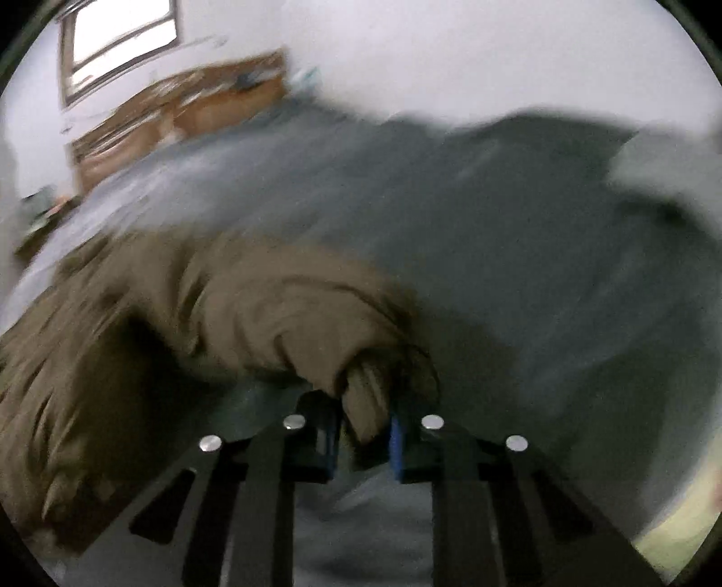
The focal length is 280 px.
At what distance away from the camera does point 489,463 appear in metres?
0.06

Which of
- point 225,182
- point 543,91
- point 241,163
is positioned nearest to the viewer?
point 543,91

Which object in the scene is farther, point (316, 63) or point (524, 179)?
point (316, 63)

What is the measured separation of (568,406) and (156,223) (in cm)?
74.9

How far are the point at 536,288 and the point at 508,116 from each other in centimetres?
54.8

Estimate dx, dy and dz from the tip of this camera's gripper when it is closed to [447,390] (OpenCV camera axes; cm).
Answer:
(5.3, 2.2, 3.7)

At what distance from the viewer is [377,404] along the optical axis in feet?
0.32

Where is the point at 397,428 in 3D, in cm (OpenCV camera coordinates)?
(1.1, 4.1, 8.1)

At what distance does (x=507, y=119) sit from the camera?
495mm

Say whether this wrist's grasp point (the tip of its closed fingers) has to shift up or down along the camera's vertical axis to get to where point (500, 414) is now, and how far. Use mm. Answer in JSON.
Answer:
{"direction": "down", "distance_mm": 36}

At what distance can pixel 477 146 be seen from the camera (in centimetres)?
45.8

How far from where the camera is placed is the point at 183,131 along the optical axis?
1333 millimetres

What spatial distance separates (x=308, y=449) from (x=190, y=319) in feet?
0.52

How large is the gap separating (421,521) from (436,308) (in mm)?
157

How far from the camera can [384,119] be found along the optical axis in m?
0.81

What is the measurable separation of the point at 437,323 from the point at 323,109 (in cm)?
133.3

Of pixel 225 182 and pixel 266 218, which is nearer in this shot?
pixel 266 218

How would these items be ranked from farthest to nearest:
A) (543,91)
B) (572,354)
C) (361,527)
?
(543,91), (572,354), (361,527)

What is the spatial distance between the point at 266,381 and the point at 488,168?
43.9cm

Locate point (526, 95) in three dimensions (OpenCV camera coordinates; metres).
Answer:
(0.373, -0.464, 0.432)

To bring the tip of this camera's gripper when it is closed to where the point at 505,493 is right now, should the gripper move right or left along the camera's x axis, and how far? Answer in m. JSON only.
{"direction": "right", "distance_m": 0.036}

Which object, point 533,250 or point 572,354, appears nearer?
point 572,354

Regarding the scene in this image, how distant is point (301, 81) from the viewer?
1.35m

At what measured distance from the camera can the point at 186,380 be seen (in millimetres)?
194

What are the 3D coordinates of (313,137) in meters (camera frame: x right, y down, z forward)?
(-0.150, -0.481, 0.735)

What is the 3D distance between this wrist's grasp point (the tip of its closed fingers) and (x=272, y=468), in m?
0.08

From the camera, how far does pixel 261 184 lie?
50.8cm
